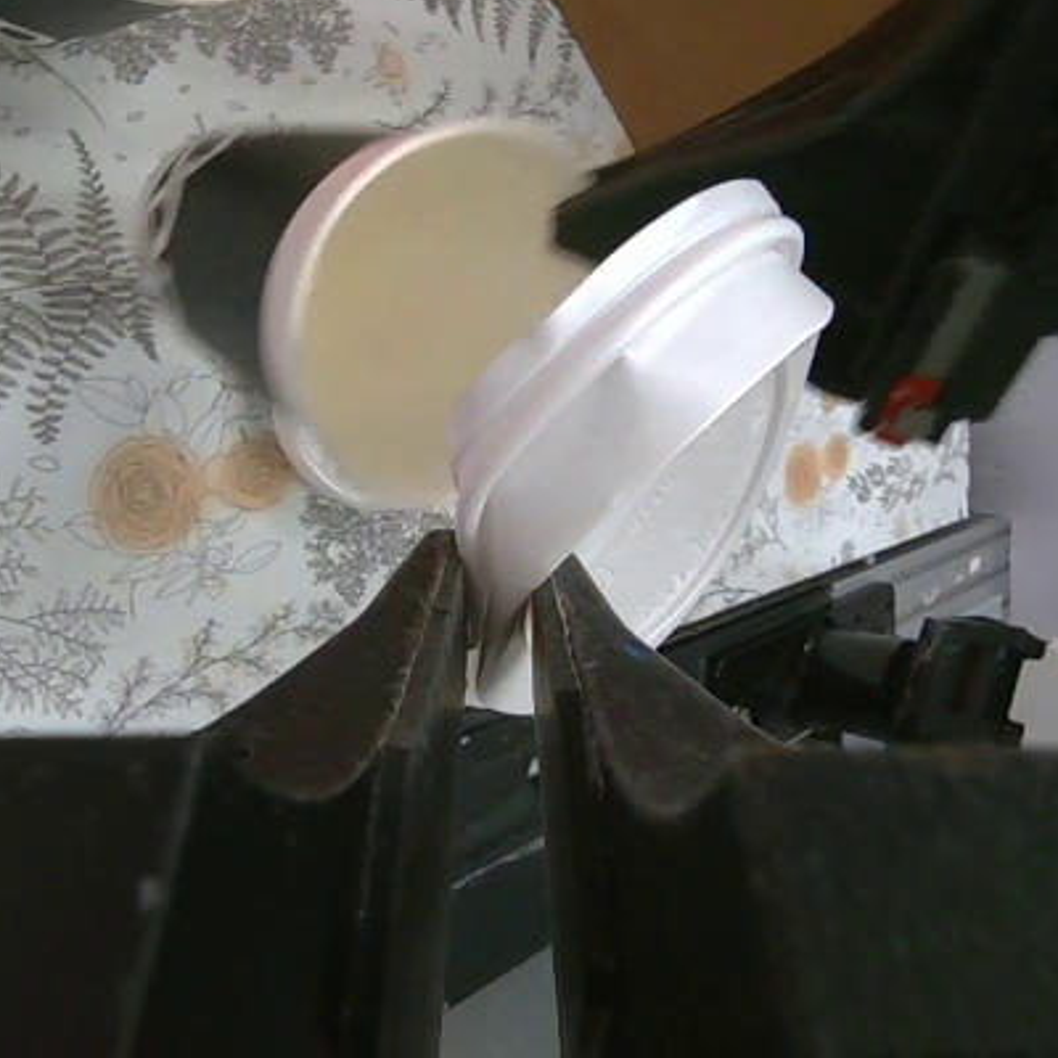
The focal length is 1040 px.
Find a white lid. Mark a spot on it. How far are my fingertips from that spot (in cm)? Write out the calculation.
Where the fingertips would meet: pixel (498, 558), depth ~ 14.9 cm
White lid: pixel (620, 437), depth ~ 12.3 cm
Ahead = object depth - fingertip depth = 12.3 - 14.9 = -2.6 cm
Right of the fingertips ~ 1.5 cm
Down from the fingertips ~ -1.7 cm
Distance = sqrt(ahead**2 + right**2 + down**2) = sqrt((-2.6)**2 + 1.5**2 + (-1.7)**2) = 3.4 cm
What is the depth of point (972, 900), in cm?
3.0
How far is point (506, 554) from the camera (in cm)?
12.9
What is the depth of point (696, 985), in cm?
4.3
